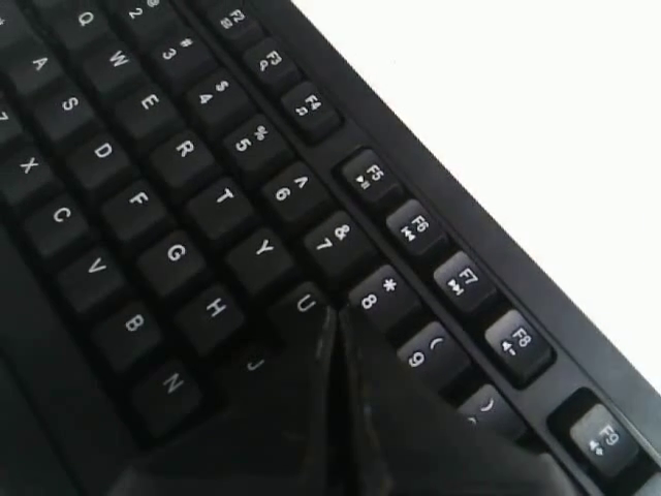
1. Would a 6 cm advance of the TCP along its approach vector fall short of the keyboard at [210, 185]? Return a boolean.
false
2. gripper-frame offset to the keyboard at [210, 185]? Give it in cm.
Measured from the fingertips in the gripper's own frame, the keyboard at [210, 185] lies 3.4 cm to the left, 3.6 cm up and 3.5 cm forward.
